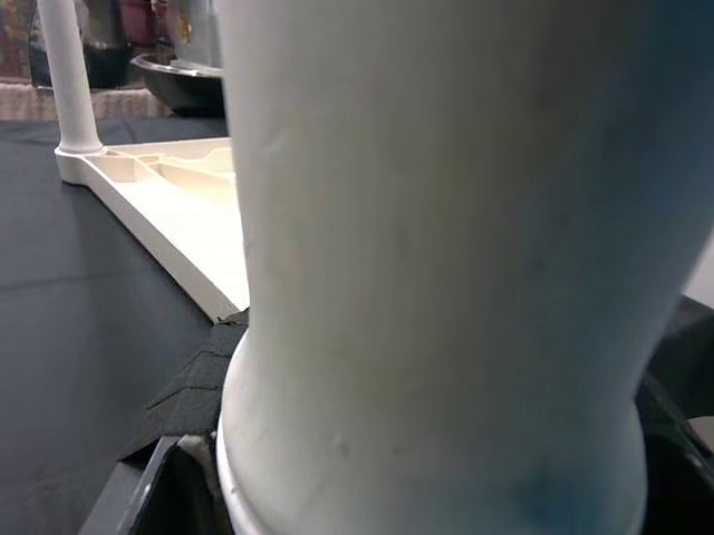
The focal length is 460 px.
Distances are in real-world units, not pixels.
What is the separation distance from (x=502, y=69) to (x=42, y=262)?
461 mm

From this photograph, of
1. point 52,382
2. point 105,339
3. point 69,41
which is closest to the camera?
point 52,382

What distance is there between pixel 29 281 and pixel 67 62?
0.303m

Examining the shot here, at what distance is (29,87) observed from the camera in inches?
39.95

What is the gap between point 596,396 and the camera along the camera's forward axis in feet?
0.203

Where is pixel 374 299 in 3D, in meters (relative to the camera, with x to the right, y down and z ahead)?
(0.002, 0.003, 0.052)

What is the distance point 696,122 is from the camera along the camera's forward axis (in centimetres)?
5.2

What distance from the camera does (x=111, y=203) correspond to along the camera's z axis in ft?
1.624

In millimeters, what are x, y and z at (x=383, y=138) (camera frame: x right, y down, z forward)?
(2, -13, 45)

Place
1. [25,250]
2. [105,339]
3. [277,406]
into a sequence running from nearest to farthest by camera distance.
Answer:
1. [277,406]
2. [105,339]
3. [25,250]

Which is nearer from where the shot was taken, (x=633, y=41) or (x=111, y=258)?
(x=633, y=41)

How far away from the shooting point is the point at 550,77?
0.139 ft

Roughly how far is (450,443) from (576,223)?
0.031 metres

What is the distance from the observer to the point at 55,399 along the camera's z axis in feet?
0.881

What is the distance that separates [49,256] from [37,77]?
0.882 meters

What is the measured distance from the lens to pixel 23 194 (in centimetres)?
51.1

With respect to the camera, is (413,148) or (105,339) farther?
(105,339)

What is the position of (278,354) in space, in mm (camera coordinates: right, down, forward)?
(-11, 12, 62)

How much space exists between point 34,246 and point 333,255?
0.474 meters

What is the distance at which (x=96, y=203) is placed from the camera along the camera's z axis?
0.515m

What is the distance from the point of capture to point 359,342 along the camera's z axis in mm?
54

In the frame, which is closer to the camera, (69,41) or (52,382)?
(52,382)
